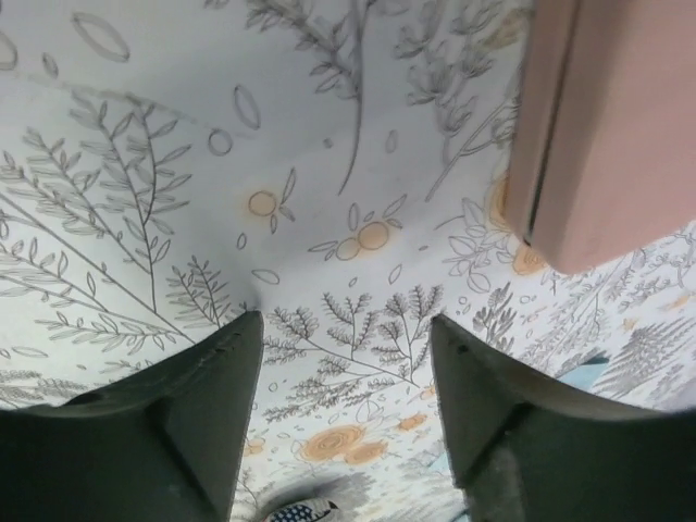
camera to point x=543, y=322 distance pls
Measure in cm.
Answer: ~24.1 cm
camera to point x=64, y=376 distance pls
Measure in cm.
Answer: ~14.3 cm
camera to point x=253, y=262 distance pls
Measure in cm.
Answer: ~13.8 cm
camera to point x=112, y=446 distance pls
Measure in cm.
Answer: ~5.8 cm
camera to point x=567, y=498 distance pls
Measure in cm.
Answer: ~6.1 cm
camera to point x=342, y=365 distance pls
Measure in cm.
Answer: ~19.8 cm
